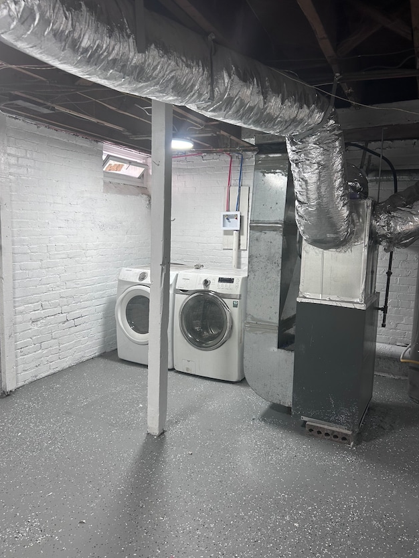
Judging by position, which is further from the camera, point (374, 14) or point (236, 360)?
point (236, 360)

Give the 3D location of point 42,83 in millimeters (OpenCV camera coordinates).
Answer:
(-1024, -1196, 2382)

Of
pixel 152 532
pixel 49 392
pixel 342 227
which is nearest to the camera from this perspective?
pixel 152 532

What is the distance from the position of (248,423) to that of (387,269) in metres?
2.02

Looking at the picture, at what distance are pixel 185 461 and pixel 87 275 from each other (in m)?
2.26

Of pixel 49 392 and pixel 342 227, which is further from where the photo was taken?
pixel 49 392

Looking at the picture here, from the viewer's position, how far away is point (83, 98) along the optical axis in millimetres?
2834

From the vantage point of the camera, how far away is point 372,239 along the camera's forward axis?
2.63 metres

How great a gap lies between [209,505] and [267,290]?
1527 millimetres

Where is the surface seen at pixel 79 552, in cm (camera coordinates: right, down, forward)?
(-57, 120, 170)

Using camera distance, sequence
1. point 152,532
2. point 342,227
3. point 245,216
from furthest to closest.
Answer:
point 245,216, point 342,227, point 152,532

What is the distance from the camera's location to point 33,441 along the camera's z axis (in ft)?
8.36

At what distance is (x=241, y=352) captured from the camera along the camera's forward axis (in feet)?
11.8

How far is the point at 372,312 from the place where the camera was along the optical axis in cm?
281

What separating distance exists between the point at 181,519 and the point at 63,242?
2.66 m

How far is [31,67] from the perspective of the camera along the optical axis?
2.03 m

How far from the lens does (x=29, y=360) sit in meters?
3.41

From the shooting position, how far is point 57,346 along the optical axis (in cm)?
370

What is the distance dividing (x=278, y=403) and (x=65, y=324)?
2141 mm

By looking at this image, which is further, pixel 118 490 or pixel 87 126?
pixel 87 126

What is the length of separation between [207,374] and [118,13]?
3074mm

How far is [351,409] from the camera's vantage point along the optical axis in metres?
2.60

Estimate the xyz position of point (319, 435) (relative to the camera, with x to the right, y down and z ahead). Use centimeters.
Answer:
(77, 110, 273)
